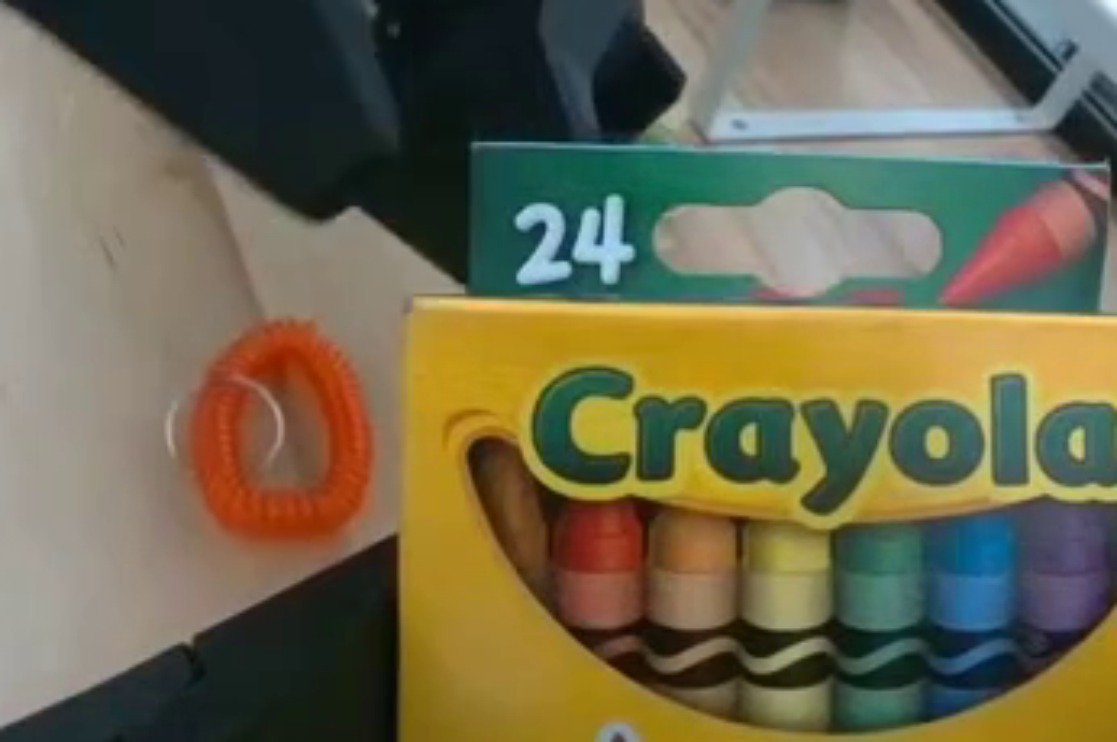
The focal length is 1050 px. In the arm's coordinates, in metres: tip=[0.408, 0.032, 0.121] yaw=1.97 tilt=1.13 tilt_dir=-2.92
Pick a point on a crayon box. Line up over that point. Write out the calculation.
Crayon box: at (815, 601)
Spot straight below the gripper: (815, 557)
Gap right in the picture ≈ -0.009 m
Gap up in the picture ≈ -0.017 m
Picture right, in the arm's axes = (cos(yaw), sin(yaw)) = (cos(1.97), sin(1.97)) = (-0.389, 0.921)
Picture up, in the arm's axes = (-sin(yaw), cos(yaw)) = (-0.921, -0.389)
Move = gap right × picture right + gap up × picture up = -0.009 × (-0.389, 0.921) + (-0.017) × (-0.921, -0.389) = (0.019, -0.002) m
New position = tip + move = (0.408, 0.032) + (0.019, -0.002) = (0.427, 0.030) m
Length of the move = √(0.019² + (-0.002)²) = 0.019 m
Lined up to begin with (within 0.02 m)? 0.019 < 0.02, so yes
